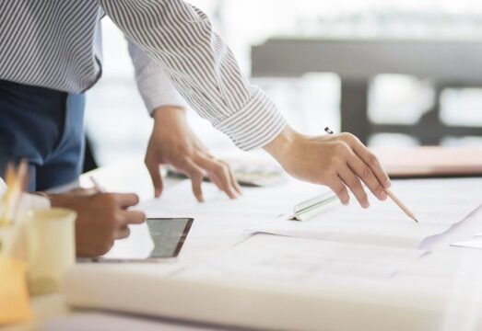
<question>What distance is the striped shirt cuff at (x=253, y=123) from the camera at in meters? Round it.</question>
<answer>1.9 meters</answer>
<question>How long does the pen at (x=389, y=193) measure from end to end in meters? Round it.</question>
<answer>0.2 meters</answer>
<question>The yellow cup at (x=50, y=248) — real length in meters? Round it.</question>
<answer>0.1 meters</answer>
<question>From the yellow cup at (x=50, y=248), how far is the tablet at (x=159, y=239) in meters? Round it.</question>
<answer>0.3 meters</answer>
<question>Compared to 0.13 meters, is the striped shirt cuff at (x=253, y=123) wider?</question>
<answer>No</answer>
